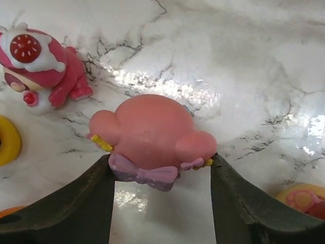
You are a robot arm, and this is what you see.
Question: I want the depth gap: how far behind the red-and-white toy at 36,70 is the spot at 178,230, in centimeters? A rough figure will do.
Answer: 3 cm

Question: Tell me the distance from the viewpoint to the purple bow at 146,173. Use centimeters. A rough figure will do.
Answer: 13 cm

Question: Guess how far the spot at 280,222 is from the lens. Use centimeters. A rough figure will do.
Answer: 7 cm

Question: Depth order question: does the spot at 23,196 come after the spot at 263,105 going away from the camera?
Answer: Yes

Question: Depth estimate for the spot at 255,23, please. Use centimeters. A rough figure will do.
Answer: 18 cm

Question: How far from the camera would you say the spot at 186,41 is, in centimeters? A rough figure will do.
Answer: 19 cm

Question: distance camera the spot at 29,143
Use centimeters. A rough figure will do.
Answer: 21 cm

